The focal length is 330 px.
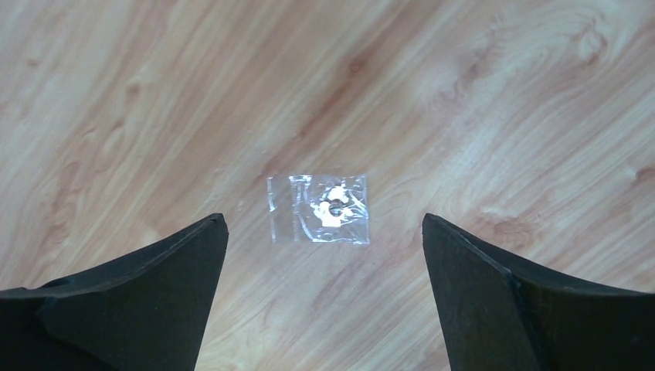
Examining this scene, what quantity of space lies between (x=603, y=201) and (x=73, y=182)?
38.1cm

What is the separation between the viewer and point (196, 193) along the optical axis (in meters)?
0.25

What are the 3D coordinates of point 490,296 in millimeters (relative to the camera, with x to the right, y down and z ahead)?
(43, 30, 86)

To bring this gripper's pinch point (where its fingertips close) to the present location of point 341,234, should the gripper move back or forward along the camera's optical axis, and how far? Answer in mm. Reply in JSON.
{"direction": "forward", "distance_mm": 89}

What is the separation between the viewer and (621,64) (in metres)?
0.18

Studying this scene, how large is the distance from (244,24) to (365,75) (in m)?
0.09

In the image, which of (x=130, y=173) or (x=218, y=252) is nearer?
(x=218, y=252)

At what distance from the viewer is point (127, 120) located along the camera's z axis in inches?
9.61

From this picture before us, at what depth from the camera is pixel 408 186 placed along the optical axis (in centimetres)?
22.2

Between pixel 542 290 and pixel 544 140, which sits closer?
pixel 542 290

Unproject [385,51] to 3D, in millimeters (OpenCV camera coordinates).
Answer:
(38, -81, 203)

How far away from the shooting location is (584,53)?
18.6 cm

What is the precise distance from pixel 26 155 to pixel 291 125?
0.22 m

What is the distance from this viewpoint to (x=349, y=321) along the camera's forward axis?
0.26 m

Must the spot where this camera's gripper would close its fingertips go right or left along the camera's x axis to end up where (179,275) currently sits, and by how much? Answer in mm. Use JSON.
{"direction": "left", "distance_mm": 39}

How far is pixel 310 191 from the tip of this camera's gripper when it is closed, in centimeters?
8.6

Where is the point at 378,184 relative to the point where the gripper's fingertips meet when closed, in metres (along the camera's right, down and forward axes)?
(0.042, -0.017, 0.075)

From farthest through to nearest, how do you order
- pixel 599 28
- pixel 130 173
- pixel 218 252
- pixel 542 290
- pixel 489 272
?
pixel 130 173 → pixel 599 28 → pixel 218 252 → pixel 489 272 → pixel 542 290

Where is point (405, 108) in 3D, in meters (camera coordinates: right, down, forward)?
(0.052, -0.047, 0.210)

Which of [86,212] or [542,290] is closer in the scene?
[542,290]

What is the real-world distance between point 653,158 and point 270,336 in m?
0.29

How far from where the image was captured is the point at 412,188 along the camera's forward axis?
0.726ft

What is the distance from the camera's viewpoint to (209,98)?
0.23 m

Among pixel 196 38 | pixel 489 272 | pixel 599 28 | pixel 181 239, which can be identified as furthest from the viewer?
pixel 196 38

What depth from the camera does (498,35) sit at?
19.1cm

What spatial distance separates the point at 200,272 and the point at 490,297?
0.09 metres

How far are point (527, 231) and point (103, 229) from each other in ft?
1.05
